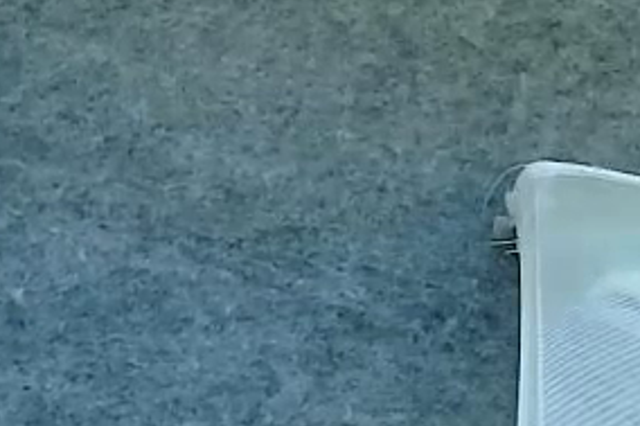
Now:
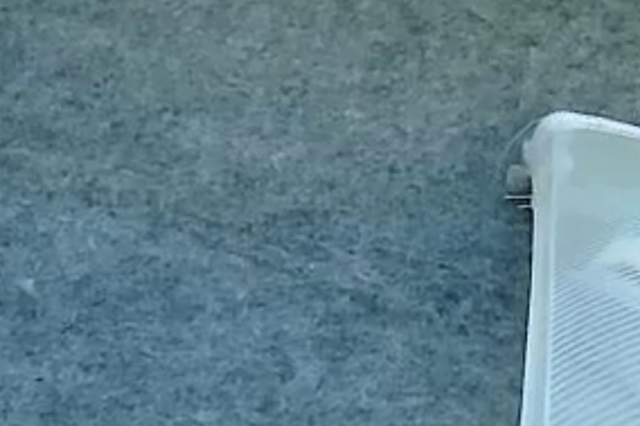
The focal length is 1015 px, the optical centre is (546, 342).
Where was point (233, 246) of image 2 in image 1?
[222, 261]
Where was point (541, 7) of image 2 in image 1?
[532, 35]
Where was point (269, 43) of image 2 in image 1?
[262, 63]
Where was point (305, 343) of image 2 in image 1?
[291, 358]
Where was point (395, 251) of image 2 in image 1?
[383, 269]
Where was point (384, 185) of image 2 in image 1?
[373, 204]
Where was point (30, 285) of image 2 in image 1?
[19, 294]
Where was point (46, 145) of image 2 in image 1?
[38, 157]
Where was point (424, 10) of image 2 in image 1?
[416, 35]
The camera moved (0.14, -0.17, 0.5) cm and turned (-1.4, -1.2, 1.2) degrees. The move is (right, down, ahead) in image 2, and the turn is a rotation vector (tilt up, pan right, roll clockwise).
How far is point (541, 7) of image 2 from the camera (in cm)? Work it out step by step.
Same point in image 1: (532, 35)
Lens distortion: small
Without the rotation = (532, 35) rotated by (1.4, 1.2, -1.2) degrees = (546, 8)
Disparity in x = 546 − 541 = 5 px, too small to triangulate
Estimated depth ≈ 31.4 cm
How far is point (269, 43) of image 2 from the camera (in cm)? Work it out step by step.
Same point in image 1: (262, 63)
Lens distortion: small
Without the rotation = (262, 63) rotated by (1.4, 1.2, -1.2) degrees = (277, 44)
Disparity in x = 277 − 269 = 8 px, too small to triangulate
Estimated depth ≈ 30.5 cm
